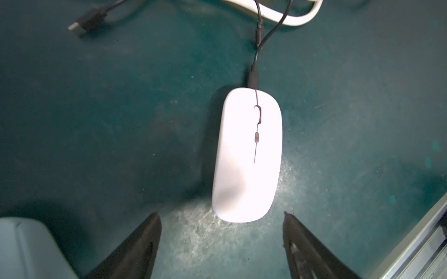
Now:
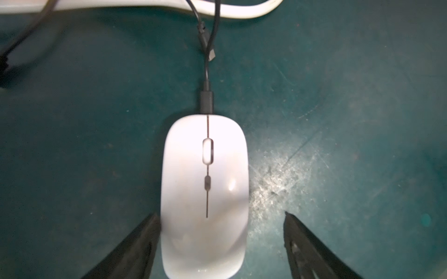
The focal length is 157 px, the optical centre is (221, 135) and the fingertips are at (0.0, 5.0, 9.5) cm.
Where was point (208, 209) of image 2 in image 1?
[256, 157]
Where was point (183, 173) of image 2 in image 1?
[238, 128]
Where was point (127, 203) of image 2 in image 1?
[183, 151]
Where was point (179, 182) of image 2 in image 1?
[237, 133]
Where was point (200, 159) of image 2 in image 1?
[252, 119]
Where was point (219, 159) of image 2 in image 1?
[265, 122]
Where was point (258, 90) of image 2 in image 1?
[288, 80]
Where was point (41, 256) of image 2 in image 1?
[108, 183]
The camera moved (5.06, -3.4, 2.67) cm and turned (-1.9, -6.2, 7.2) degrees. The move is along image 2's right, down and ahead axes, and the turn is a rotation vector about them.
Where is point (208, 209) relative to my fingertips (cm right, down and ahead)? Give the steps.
In image 1: (256, 157)
Lens distortion: small
Corrected for the turn = (256, 157) rotated by (1.9, 6.2, -7.2) degrees = (276, 147)
Parallax in x = 276 - 208 = 68 px
Pixels from centre = 276 - 221 = 55 px
Depth = (focal length * move right - pixels from centre * move ahead) / parallax = (157 * 5.06 - 55 * 2.67) / 68 = (794.42 - 146.85) / 68 = 647.57 / 68 = 9.5 cm
Right of the camera ~ -0.8 cm
Down from the camera ~ 4.2 cm
From the fingertips = (right, down, depth) - fingertips = (-0.8, 4.2, 9.5) - (0.0, 5.0, 9.5) = (-0.8, -0.8, 0.0) cm
Between the fingers? yes
